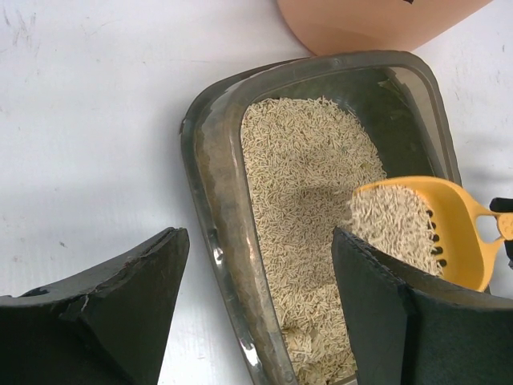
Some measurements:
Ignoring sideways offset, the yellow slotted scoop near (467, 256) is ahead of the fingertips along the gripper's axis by 4.3 cm.
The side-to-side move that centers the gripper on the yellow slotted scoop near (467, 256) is 16.9 cm to the right.
